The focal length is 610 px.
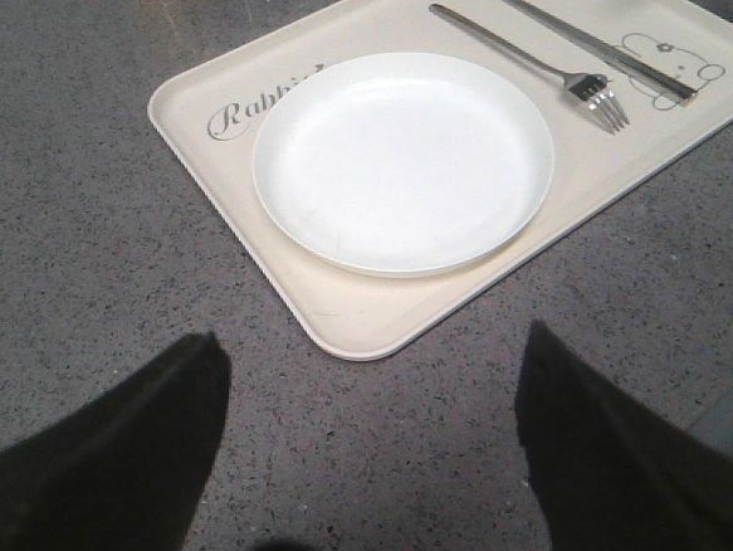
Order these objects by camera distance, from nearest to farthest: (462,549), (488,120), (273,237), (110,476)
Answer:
(110,476) → (462,549) → (273,237) → (488,120)

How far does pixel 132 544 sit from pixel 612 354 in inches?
10.94

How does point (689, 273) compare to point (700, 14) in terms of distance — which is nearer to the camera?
point (689, 273)

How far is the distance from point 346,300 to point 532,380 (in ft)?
0.761

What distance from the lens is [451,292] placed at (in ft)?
1.104

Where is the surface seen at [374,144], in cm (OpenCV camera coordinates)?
(0.5, -8.6, 39.9)

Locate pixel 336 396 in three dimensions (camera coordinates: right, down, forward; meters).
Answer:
(-0.015, 0.060, 0.312)

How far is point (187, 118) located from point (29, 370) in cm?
19.2

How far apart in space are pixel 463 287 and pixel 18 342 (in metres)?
0.243

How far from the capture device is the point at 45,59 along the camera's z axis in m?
0.477

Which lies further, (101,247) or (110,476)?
(101,247)

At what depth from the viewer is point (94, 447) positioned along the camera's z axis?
0.077 metres

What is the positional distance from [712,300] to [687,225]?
4.9 centimetres

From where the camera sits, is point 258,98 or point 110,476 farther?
point 258,98

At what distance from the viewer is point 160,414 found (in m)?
0.091

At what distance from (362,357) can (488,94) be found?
20.5cm

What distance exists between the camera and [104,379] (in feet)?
1.069

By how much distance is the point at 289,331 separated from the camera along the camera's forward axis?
1.093ft

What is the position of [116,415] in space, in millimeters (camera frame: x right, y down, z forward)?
(-33, 18, 84)

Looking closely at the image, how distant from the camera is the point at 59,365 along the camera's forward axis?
0.331m

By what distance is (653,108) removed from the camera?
40.6 cm

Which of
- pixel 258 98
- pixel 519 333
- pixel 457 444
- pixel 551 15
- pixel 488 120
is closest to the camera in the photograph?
pixel 457 444

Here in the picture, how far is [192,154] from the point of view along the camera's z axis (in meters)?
0.406
